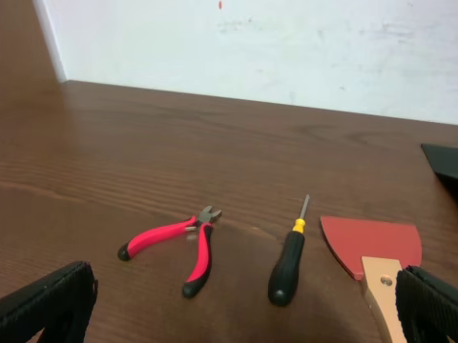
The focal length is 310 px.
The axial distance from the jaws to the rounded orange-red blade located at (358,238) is one hundred seventy-five millimetres.
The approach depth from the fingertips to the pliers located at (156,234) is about one hundred seventy-six millimetres.
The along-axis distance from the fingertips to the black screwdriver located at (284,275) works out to one hundred twenty-eight millimetres.
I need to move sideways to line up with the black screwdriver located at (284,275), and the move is thirty-two millimetres right.
